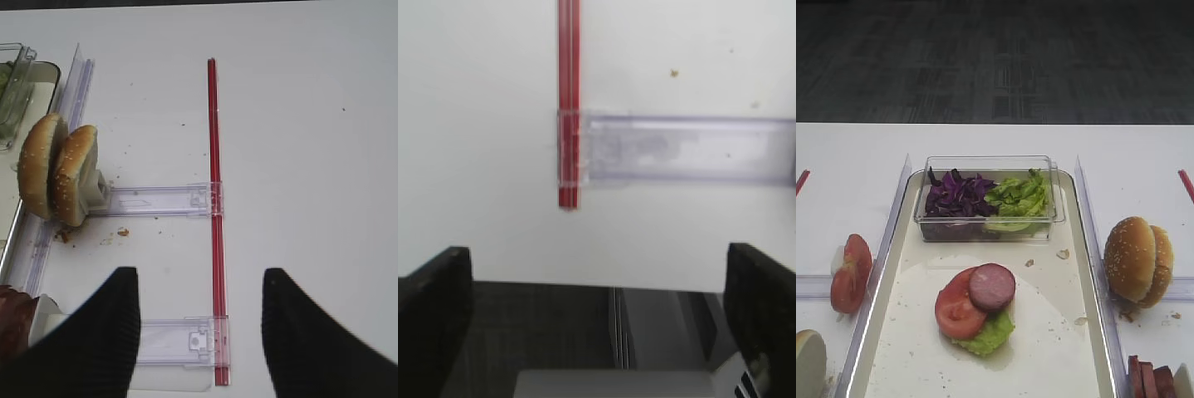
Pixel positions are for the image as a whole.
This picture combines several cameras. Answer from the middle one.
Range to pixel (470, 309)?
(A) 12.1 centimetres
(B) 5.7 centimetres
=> A
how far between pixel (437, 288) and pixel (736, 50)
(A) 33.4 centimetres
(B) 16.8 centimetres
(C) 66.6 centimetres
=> B
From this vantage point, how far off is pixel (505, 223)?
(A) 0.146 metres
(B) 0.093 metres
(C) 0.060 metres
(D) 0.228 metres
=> D
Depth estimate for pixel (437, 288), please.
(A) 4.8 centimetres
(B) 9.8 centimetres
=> B
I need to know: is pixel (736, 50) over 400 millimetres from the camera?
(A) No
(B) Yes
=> A
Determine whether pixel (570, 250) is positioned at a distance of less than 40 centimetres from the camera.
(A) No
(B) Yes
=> B
